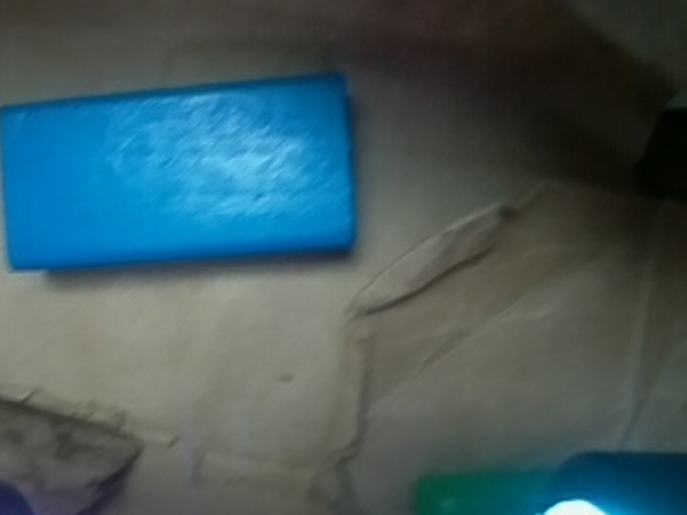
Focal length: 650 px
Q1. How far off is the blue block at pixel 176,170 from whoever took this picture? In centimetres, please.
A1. around 11.0 cm

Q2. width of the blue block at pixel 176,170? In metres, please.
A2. around 0.029 m

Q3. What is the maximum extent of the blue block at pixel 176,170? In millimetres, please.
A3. around 61 mm

